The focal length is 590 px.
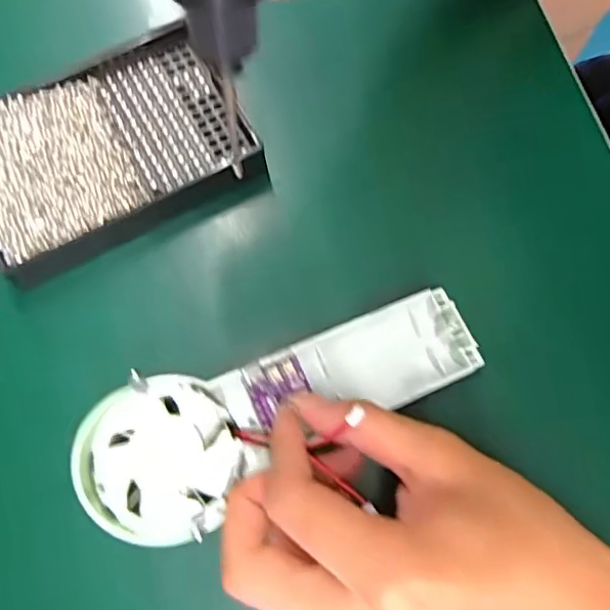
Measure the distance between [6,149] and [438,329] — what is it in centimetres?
22.4

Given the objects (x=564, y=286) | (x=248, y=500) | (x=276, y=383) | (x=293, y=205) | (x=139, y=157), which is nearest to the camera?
(x=248, y=500)

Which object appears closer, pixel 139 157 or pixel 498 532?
pixel 498 532

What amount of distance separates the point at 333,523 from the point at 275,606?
0.035 meters

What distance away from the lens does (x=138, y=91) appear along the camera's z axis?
30.7 centimetres

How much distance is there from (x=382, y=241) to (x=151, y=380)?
0.182 metres

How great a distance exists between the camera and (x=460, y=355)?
0.270m

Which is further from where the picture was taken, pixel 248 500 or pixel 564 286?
pixel 564 286

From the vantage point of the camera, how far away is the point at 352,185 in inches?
14.49

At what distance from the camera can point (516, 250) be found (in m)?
0.348

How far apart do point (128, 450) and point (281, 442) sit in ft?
0.197

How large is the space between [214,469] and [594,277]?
0.235 m

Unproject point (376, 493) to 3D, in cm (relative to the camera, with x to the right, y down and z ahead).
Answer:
(3.1, 8.2, 25.6)

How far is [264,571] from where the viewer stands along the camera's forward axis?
201mm

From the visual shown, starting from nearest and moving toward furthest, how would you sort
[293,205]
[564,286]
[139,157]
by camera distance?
[139,157], [564,286], [293,205]

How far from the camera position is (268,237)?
0.373m

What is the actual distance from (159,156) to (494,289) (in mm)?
205

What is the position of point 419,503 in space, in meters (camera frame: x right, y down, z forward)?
(0.039, 0.068, 0.200)

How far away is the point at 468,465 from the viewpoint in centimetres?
21.2

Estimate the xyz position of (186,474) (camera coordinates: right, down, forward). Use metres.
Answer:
(-0.046, 0.065, 0.226)

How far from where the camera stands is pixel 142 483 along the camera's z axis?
0.724 ft

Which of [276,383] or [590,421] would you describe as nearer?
[276,383]

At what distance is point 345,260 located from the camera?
0.371m
